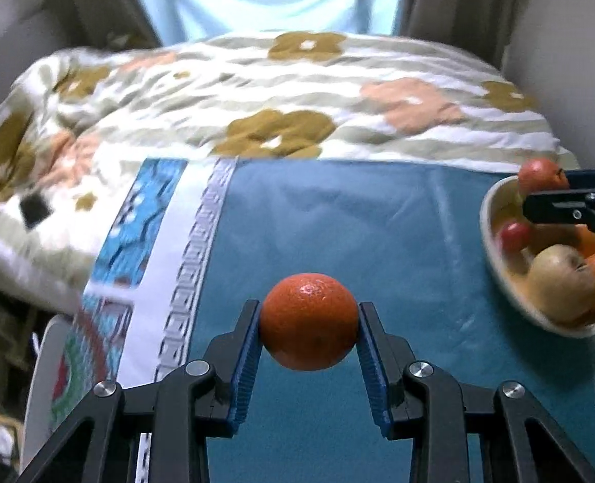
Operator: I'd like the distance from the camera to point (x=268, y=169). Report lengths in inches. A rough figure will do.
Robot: Roughly 14 inches from the viewpoint.
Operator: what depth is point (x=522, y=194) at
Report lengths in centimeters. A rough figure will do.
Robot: It's 15 centimeters away.
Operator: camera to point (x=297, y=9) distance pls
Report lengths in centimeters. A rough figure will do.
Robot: The depth is 117 centimeters.
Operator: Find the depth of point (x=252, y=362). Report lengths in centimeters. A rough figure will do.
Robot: Looks like 9 centimeters.
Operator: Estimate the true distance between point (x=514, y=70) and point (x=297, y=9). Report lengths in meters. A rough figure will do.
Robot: approx 1.03 meters
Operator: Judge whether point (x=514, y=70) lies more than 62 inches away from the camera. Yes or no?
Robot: No
